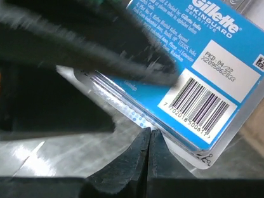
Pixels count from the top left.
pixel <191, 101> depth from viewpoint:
124 mm
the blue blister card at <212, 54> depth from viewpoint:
126 mm
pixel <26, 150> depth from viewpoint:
354 mm
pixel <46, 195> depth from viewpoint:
34 mm
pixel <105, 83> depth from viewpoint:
128 mm
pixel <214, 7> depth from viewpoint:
128 mm
